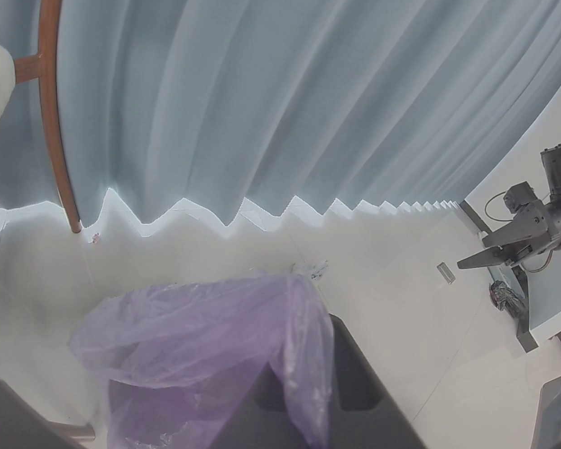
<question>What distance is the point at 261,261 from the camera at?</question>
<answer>66.4 cm.</answer>
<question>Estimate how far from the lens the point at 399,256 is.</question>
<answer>95.7 cm.</answer>
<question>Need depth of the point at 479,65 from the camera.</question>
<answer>53.1 cm.</answer>
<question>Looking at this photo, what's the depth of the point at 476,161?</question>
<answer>122.7 cm.</answer>
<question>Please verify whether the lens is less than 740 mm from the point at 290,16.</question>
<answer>Yes.</answer>
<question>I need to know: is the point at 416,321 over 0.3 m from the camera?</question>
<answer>Yes.</answer>
